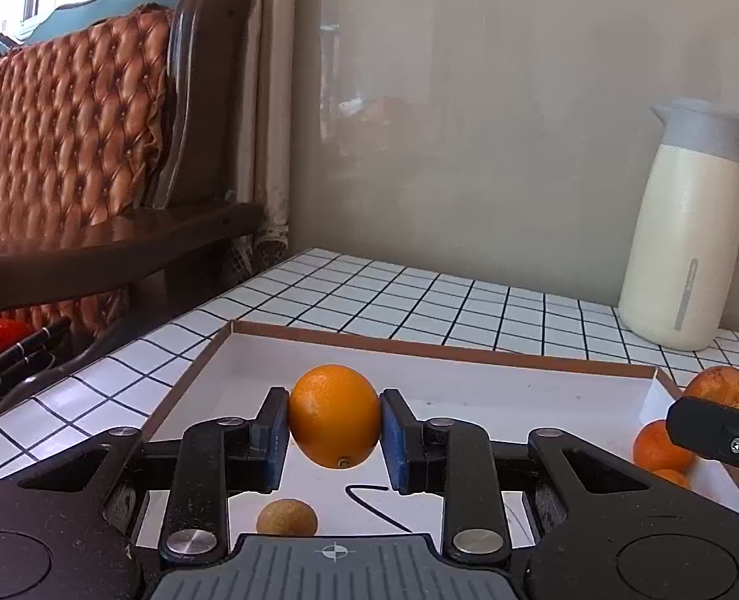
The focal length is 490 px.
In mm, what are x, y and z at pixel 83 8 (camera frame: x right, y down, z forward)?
(-487, -506, 627)

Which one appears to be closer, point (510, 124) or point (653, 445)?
point (653, 445)

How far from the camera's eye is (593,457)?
8.6 centimetres

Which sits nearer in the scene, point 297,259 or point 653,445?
point 653,445

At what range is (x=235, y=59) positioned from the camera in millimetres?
613

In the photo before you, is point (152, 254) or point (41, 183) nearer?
point (152, 254)

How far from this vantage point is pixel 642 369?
32.8 cm

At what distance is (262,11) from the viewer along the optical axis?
0.60m

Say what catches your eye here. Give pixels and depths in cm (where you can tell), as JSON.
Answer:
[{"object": "wooden armchair", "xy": [29, 237]}, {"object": "shallow white box", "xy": [440, 355], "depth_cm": 33.9}, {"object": "small tan fruit", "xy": [287, 518], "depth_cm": 20.7}]

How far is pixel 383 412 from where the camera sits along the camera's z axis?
0.451ft

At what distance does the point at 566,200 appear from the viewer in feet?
1.96

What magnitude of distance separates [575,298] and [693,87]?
33.4 centimetres

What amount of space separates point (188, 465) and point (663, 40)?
68.5cm

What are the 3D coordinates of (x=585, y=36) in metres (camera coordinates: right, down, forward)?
(0.287, -0.335, 0.522)

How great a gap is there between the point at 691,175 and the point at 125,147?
672 mm

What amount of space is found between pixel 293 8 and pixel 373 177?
28.3 centimetres

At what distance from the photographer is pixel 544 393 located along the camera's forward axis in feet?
1.11

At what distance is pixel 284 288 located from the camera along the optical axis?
0.55 m
